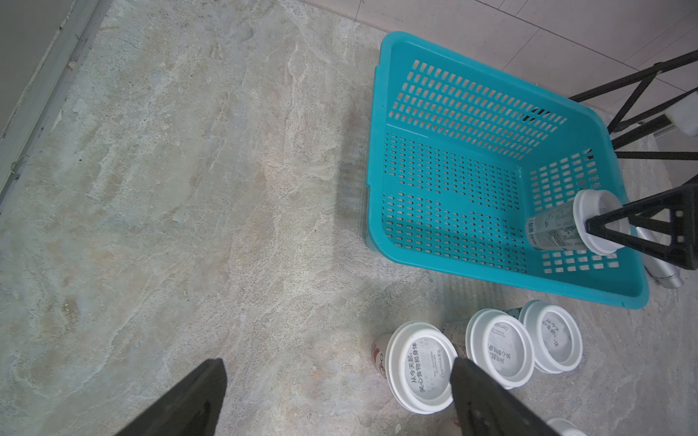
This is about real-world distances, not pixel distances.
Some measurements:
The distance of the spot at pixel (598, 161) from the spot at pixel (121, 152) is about 60 cm.
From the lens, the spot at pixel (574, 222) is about 30 cm away.
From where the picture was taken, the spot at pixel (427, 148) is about 38 cm away.
